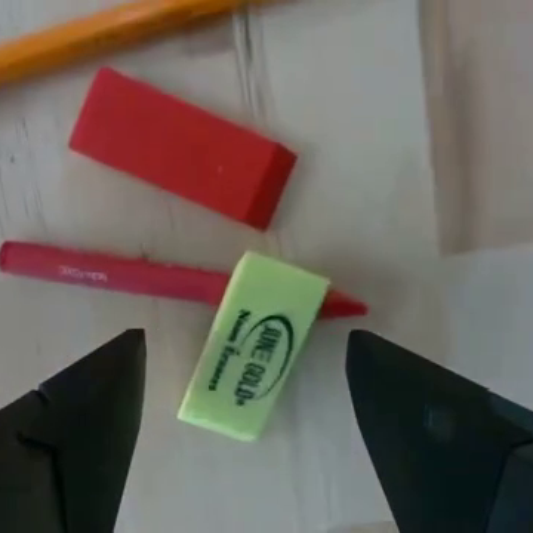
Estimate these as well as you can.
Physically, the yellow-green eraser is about 44 mm in length.
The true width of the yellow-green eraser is 20 mm.
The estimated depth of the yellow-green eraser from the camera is 109 mm.
